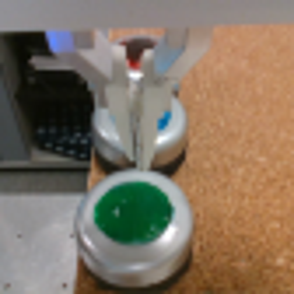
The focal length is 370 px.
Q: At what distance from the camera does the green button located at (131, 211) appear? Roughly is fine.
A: 21 cm
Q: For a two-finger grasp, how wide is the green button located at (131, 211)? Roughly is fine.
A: 4 cm
